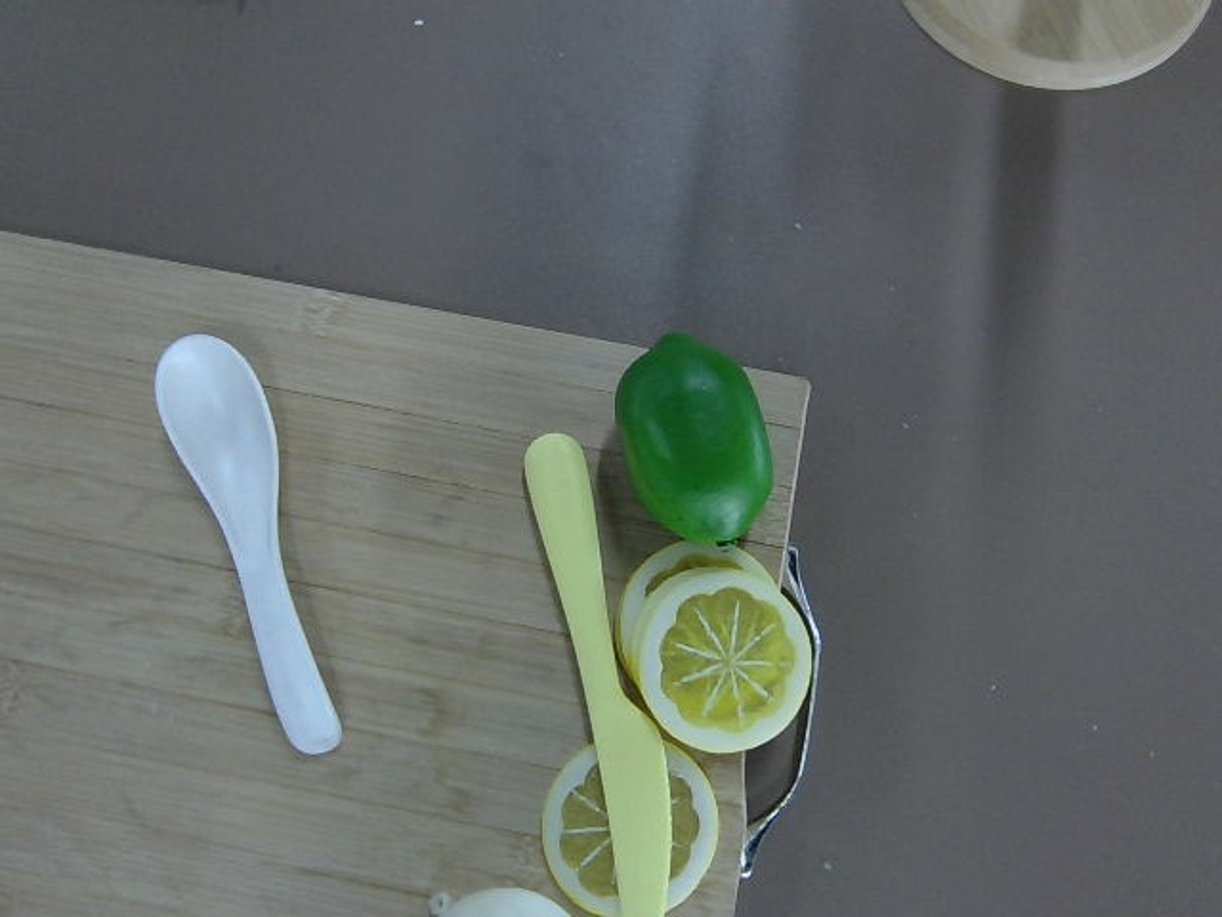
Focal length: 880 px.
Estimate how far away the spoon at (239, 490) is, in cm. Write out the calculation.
Actual size ~ 15.1 cm
Edges: (189, 338), (326, 749)
Size in pixels = sqrt((326 - 189)**2 + (749 - 338)**2) = 433 px
Distance from the camera = focal length * actual size / size in pixels = 880 * 15.1 / 433 = 30.7 cm
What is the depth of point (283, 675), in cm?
29.7
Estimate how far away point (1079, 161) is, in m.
0.367
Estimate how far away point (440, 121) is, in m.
0.365
